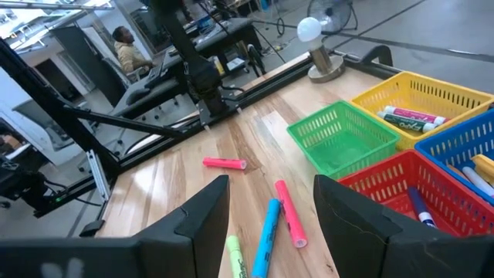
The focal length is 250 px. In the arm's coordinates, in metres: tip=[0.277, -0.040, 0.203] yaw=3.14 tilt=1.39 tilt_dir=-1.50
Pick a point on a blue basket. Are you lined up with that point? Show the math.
Blue basket: at (465, 141)
Where the gripper would land, going straight down: below the image
Offset right in the image ≈ 0.200 m
Offset up in the image ≈ 0.168 m
Image right, in the arm's axes = (cos(yaw), sin(yaw)) = (cos(3.14), sin(3.14)) = (-1.000, 0.002)
Image up, in the arm's axes = (-sin(yaw), cos(yaw)) = (-0.002, -1.000)
Move = offset right * image right + offset up * image up = 0.200 * (-1.000, 0.002) + 0.168 * (-0.002, -1.000) = (-0.200, -0.168) m
New position = tip + move = (0.277, -0.040) + (-0.200, -0.168) = (0.077, -0.208) m
Length of the move = sqrt((-0.200)^2 + (-0.168)^2) = 0.261 m
Lined up (within 0.02 m)? 0.261 >= 0.02, so no
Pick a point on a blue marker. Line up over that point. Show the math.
Blue marker: at (263, 255)
Where the gripper would land, going straight down: below the image
Offset right in the image ≈ -0.074 m
Offset up in the image ≈ 0.109 m
Image right, in the arm's axes = (cos(yaw), sin(yaw)) = (cos(3.14), sin(3.14)) = (-1.000, 0.002)
Image up, in the arm's axes = (-sin(yaw), cos(yaw)) = (-0.002, -1.000)
Move = offset right * image right + offset up * image up = -0.074 * (-1.000, 0.002) + 0.109 * (-0.002, -1.000) = (0.074, -0.109) m
New position = tip + move = (0.277, -0.040) + (0.074, -0.109) = (0.351, -0.149) m
Length of the move = sqrt(0.074^2 + (-0.109)^2) = 0.132 m
Already lined up (within 0.02 m)? 0.132 >= 0.02, so no
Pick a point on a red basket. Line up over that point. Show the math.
Red basket: at (461, 213)
Where the gripper would land, going straight down: below the image
Offset right in the image ≈ 0.143 m
Offset up in the image ≈ 0.087 m
Image right, in the arm's axes = (cos(yaw), sin(yaw)) = (cos(3.14), sin(3.14)) = (-1.000, 0.002)
Image up, in the arm's axes = (-sin(yaw), cos(yaw)) = (-0.002, -1.000)
Move = offset right * image right + offset up * image up = 0.143 * (-1.000, 0.002) + 0.087 * (-0.002, -1.000) = (-0.143, -0.087) m
New position = tip + move = (0.277, -0.040) + (-0.143, -0.087) = (0.134, -0.127) m
Length of the move = sqrt((-0.143)^2 + (-0.087)^2) = 0.167 m
Already lined up (within 0.02 m)? 0.167 >= 0.02, so no
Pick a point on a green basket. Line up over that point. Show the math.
Green basket: at (343, 140)
Where the gripper would land, going straight down: below the image
Offset right in the image ≈ 0.087 m
Offset up in the image ≈ 0.293 m
Image right, in the arm's axes = (cos(yaw), sin(yaw)) = (cos(3.14), sin(3.14)) = (-1.000, 0.002)
Image up, in the arm's axes = (-sin(yaw), cos(yaw)) = (-0.002, -1.000)
Move = offset right * image right + offset up * image up = 0.087 * (-1.000, 0.002) + 0.293 * (-0.002, -1.000) = (-0.088, -0.293) m
New position = tip + move = (0.277, -0.040) + (-0.088, -0.293) = (0.189, -0.333) m
Length of the move = sqrt((-0.088)^2 + (-0.293)^2) = 0.306 m
Already lined up (within 0.02 m)? 0.306 >= 0.02, so no
